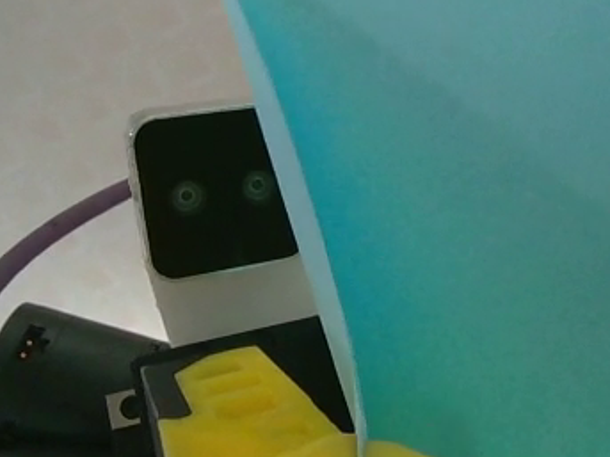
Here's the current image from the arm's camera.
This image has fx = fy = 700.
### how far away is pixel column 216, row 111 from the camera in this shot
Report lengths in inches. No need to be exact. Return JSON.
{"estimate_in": 7}

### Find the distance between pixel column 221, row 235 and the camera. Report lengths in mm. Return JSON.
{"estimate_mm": 186}

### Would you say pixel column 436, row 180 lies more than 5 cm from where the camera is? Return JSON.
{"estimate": true}

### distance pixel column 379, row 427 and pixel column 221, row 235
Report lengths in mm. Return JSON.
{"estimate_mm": 90}

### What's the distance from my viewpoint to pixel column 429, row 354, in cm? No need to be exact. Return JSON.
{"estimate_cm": 10}

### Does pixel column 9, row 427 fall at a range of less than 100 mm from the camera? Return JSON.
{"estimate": false}

